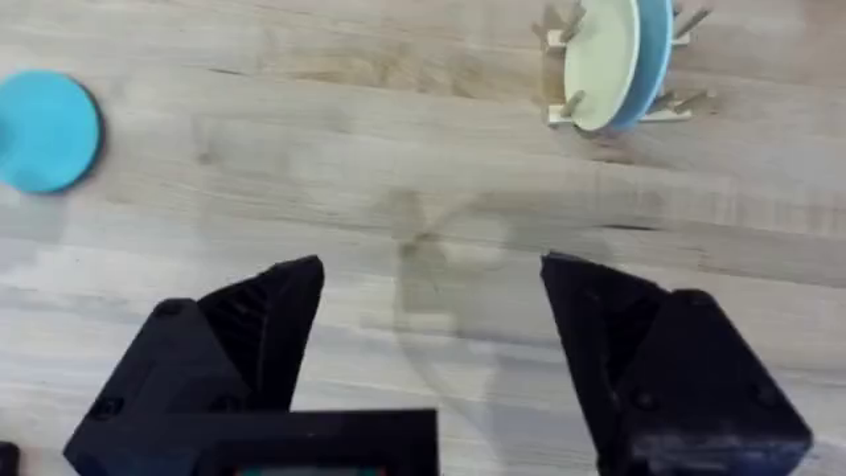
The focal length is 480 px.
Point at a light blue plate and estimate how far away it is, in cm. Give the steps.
Position in the image: (48, 111)
Opposite edges: (49, 72), (49, 191)
Apparent size = 191 − 72 = 119 px
Physical size ≈ 11.2 cm
Depth = focal length × physical size / apparent size = 480 × 11.2 / 119 = 45.2 cm
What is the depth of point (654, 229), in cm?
44.9
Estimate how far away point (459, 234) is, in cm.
45.4
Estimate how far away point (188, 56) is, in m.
0.46
